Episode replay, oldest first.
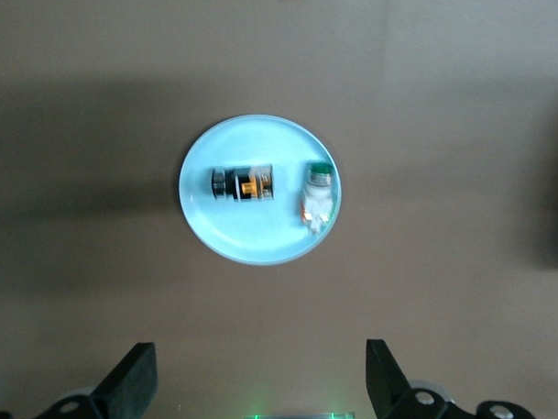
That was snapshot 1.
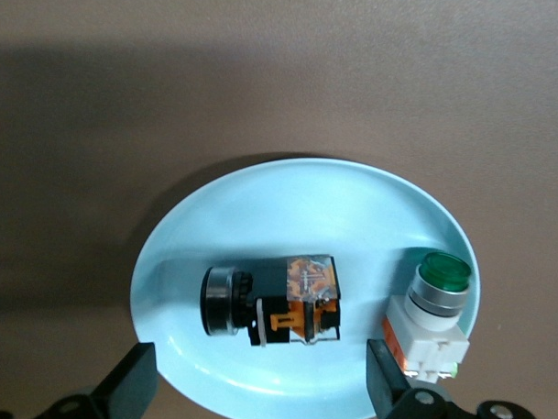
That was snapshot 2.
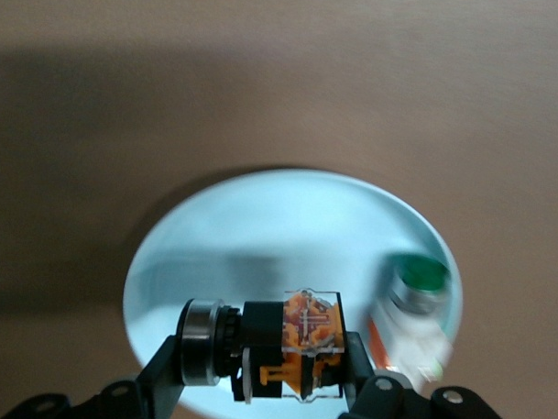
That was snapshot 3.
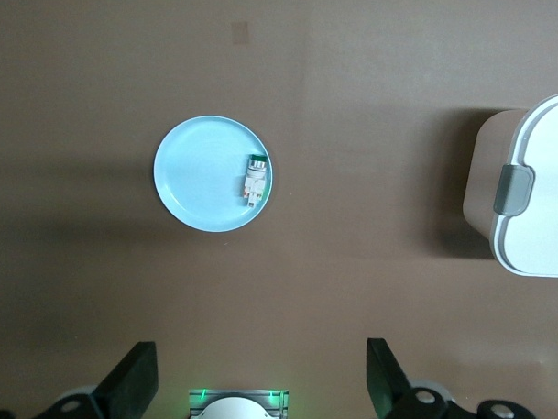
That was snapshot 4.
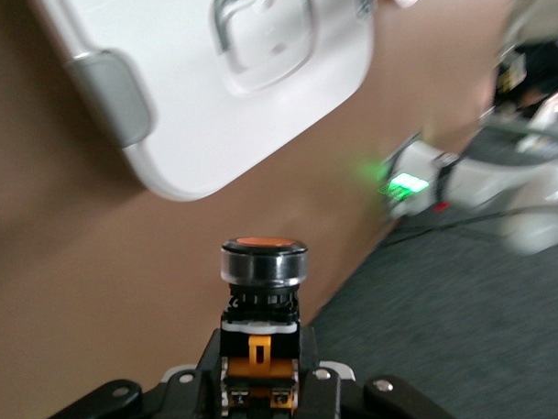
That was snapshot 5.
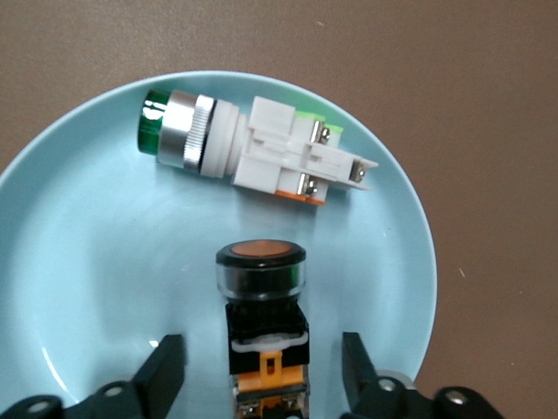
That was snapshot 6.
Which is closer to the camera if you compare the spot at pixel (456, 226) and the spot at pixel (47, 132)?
The spot at pixel (47, 132)
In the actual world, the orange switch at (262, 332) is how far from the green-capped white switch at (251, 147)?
6.4 cm
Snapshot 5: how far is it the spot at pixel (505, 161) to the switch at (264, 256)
151.3 cm
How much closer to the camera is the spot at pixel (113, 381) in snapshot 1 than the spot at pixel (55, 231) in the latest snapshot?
2.2 cm
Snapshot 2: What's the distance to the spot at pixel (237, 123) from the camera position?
16.2 cm
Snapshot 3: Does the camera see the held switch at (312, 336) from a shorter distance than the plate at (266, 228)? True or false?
True
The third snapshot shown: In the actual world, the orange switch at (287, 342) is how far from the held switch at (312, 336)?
1.0 cm
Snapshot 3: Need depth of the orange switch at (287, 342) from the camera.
12.9 cm
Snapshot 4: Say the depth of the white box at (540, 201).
43.8 cm
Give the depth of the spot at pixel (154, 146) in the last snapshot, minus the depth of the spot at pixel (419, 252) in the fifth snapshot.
-94.8 cm
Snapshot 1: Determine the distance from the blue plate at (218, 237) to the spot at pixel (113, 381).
33.0 cm
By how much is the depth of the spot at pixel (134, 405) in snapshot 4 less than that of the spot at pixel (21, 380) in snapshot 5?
31.0 cm
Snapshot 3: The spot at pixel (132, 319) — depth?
19.7 cm
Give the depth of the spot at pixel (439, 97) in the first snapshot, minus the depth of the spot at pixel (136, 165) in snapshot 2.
20.9 cm
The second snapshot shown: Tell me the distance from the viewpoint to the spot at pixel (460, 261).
17.6 cm
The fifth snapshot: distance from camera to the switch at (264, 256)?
13.7 cm
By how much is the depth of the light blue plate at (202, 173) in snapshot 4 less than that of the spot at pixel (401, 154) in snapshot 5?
39.5 cm
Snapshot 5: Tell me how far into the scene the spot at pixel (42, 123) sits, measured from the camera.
36.5 cm
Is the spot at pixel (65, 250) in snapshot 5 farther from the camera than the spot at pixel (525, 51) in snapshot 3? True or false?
True
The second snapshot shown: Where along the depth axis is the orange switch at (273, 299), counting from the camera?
16.2 cm
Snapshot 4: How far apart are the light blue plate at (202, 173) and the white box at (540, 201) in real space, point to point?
47.4 cm
